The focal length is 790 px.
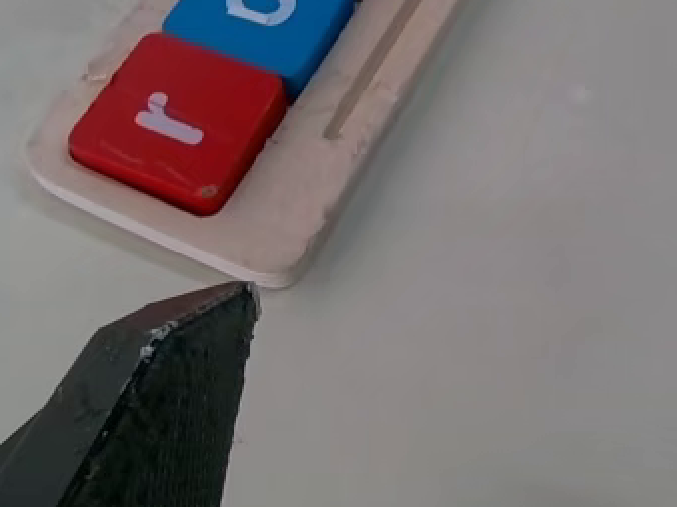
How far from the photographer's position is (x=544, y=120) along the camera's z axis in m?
0.167

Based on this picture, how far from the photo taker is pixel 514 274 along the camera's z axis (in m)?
0.151

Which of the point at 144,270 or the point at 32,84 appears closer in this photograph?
the point at 144,270

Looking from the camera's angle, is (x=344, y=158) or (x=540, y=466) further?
(x=344, y=158)

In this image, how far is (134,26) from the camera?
0.572ft

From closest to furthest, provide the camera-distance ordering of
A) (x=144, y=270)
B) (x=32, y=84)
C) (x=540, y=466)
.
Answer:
(x=540, y=466), (x=144, y=270), (x=32, y=84)

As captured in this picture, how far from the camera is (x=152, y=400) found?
0.243ft

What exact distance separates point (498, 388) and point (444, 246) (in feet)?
0.099

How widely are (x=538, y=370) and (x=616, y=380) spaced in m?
0.015

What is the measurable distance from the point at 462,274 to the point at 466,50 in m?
0.056

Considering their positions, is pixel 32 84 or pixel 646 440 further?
pixel 32 84

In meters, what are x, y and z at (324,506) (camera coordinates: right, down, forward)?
(-0.002, 0.042, 0.133)

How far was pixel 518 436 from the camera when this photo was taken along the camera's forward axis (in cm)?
13.7

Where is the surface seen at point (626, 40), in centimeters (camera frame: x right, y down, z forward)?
(6.7, -5.0, 17.6)

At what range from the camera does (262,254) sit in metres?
0.149

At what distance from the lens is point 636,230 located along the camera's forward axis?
15.4 centimetres

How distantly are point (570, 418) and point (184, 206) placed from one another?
0.266ft

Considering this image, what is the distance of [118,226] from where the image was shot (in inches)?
6.23

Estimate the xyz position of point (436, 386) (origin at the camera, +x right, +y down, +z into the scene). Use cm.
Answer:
(1.8, 2.4, 14.2)

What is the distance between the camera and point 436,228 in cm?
15.6

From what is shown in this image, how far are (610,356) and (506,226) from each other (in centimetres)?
3.3

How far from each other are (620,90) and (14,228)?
0.128 m

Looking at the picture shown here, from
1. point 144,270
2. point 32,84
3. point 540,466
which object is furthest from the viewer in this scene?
point 32,84
